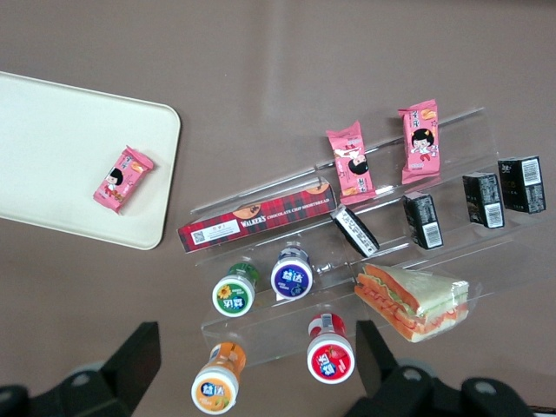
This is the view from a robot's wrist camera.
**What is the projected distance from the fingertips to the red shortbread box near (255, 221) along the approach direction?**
34.2cm or so.

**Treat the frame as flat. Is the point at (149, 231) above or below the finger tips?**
The point at (149, 231) appears above the finger tips in the frame.

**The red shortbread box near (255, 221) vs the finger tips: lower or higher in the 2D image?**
In the 2D image, the red shortbread box near (255, 221) appears higher than the finger tips.

